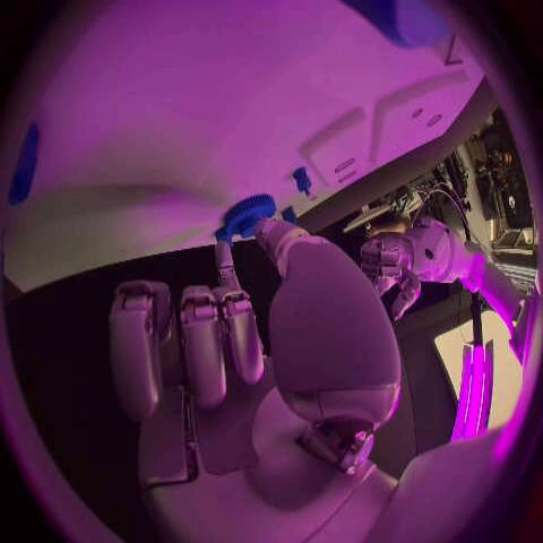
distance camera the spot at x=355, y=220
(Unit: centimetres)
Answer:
I'd estimate 141.4 centimetres.
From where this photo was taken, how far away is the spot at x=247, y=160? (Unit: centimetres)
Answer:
9.0 centimetres from the camera.
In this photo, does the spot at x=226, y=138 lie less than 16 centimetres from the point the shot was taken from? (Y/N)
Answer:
Y
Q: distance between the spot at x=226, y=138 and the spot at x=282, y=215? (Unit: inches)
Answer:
6.7 inches
